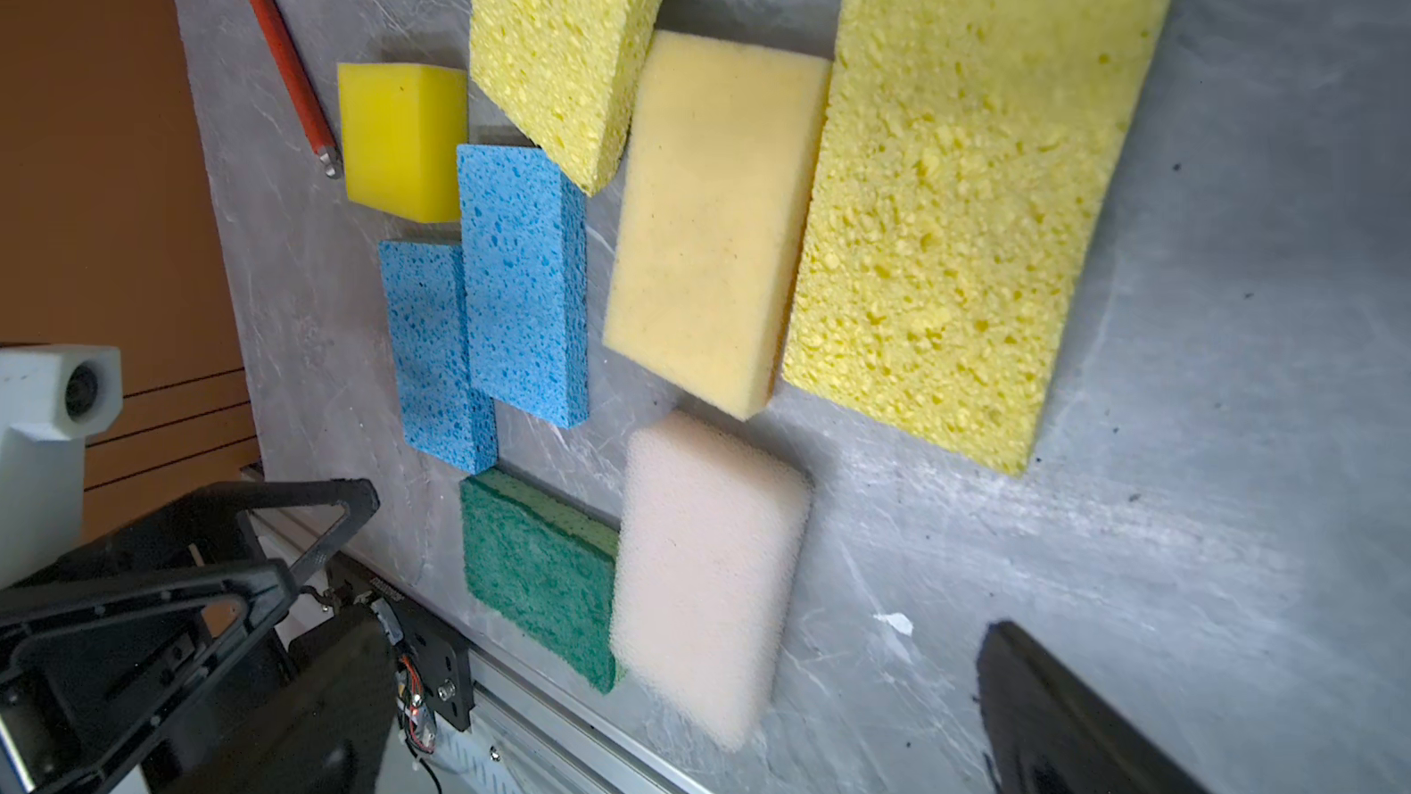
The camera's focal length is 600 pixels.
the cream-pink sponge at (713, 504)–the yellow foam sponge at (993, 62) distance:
16.0 centimetres
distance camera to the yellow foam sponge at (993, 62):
15.3 centimetres
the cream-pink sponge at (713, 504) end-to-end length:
11.4 centimetres
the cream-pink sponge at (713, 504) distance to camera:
22.3 centimetres
